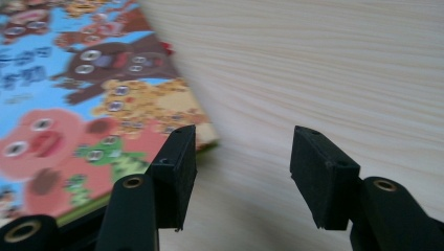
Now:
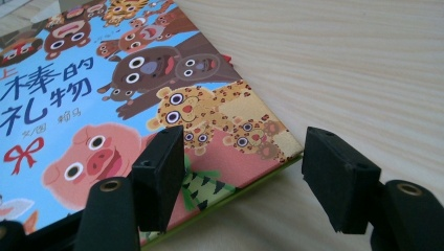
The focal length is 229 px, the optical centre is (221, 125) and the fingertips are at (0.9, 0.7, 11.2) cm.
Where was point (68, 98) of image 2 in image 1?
[20, 83]
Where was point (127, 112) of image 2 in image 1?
[74, 99]
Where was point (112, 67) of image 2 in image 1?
[67, 57]
